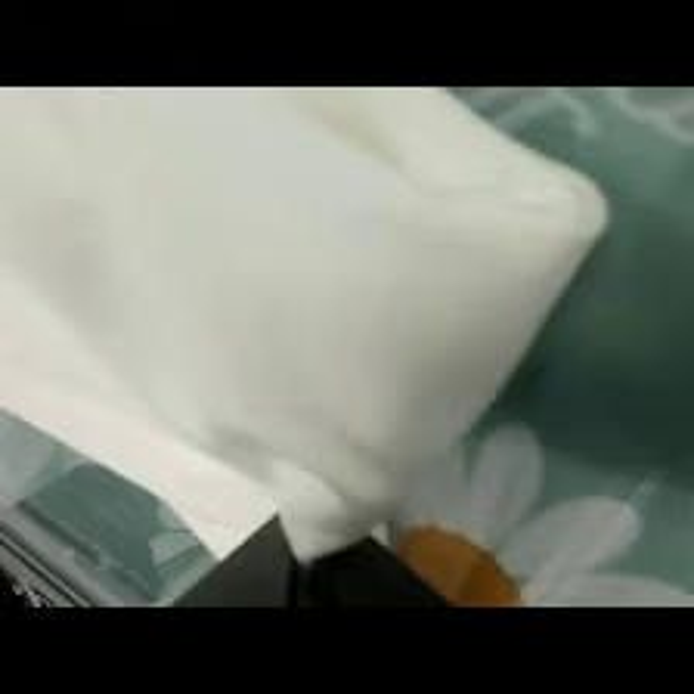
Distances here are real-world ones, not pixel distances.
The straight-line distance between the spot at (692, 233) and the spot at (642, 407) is 3.2 cm.
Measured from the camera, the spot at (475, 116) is 11.6 cm away.
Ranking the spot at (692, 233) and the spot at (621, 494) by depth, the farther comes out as the spot at (621, 494).
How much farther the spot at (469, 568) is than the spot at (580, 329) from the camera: 5.4 cm.
